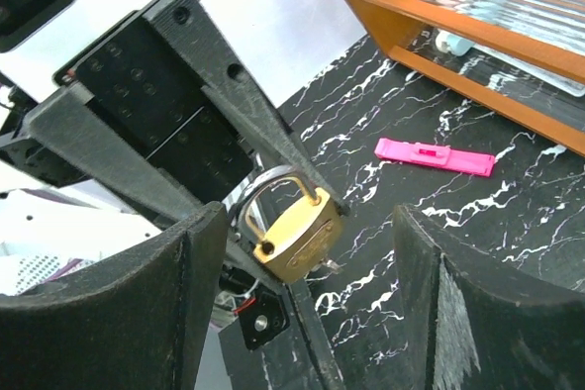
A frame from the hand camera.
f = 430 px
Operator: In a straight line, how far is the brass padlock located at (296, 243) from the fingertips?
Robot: Roughly 2.1 cm.
